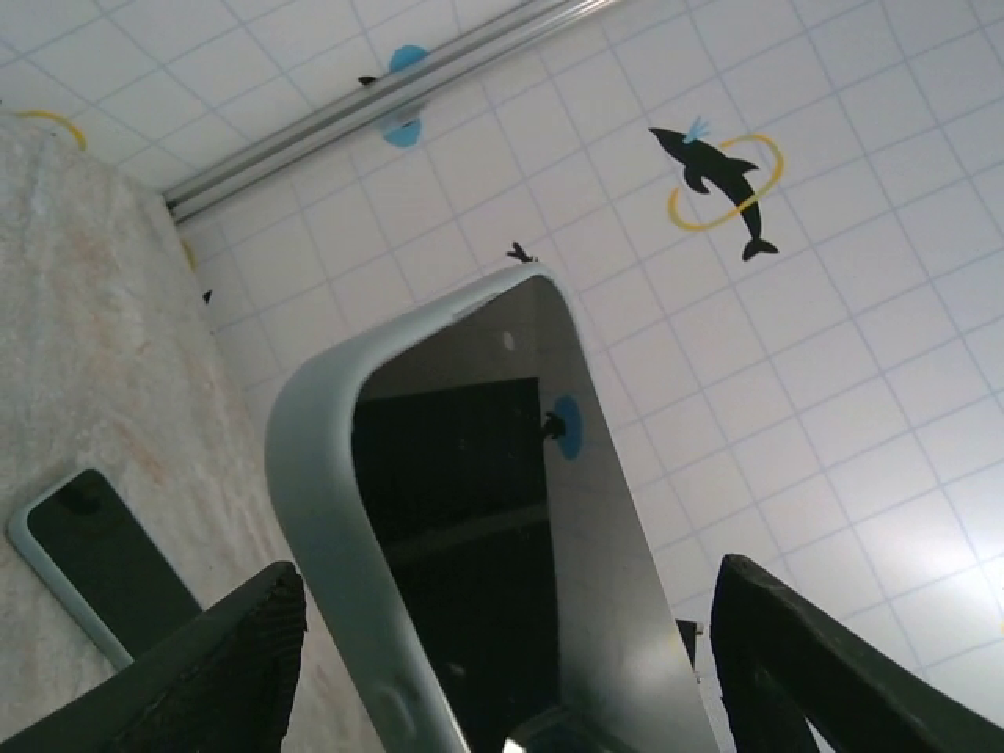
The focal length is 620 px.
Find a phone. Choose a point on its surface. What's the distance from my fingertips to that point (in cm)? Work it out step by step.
Where the fingertips would meet: at (508, 591), depth ~ 9.6 cm
Phone: at (79, 534), depth ~ 35.1 cm
Forward = object depth - fingertip depth = 35.1 - 9.6 = 25.5 cm
Right of the fingertips ~ -24.4 cm
Down from the fingertips ~ 5.6 cm
Distance = sqrt(forward**2 + right**2 + down**2) = sqrt(25.5**2 + (-24.4)**2 + 5.6**2) = 35.7 cm
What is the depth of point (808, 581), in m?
0.639
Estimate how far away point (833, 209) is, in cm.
65.3
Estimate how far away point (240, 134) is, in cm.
66.7
